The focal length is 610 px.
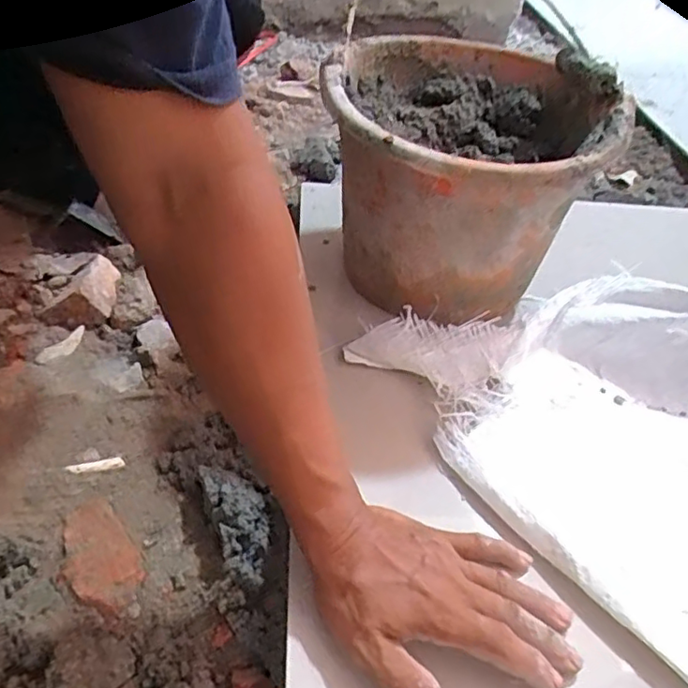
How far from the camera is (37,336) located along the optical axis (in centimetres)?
58.7

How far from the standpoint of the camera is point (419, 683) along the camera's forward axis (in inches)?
12.50

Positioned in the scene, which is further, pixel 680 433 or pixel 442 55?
pixel 442 55

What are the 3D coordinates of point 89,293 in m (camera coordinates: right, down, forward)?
(-0.256, -0.050, 0.611)

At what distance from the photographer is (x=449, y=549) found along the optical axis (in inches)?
14.69

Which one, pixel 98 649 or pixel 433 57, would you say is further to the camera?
pixel 433 57

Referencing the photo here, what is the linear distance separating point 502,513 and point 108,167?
0.322 meters

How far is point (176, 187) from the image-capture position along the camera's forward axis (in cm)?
27.7

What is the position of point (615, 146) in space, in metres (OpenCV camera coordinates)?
(0.195, -0.142, 0.436)

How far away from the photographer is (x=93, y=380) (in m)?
0.548

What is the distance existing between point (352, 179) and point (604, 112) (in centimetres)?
21.8

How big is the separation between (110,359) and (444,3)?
116.2 centimetres

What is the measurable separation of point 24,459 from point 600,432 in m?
0.465

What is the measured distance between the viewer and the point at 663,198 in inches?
33.08

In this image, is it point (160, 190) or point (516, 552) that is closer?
point (160, 190)

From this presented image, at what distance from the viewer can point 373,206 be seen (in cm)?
49.3

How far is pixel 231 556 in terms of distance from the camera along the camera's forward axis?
0.420 metres

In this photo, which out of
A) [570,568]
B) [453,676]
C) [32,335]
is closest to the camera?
[453,676]

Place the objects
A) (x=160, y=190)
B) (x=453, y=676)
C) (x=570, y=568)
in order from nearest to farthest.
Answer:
(x=160, y=190) < (x=453, y=676) < (x=570, y=568)

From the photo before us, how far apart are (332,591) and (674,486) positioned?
0.917 ft

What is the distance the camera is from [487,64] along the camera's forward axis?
0.637 m

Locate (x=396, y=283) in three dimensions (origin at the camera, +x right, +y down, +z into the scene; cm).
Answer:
(4.6, -5.3, 53.1)

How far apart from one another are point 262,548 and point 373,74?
446 millimetres
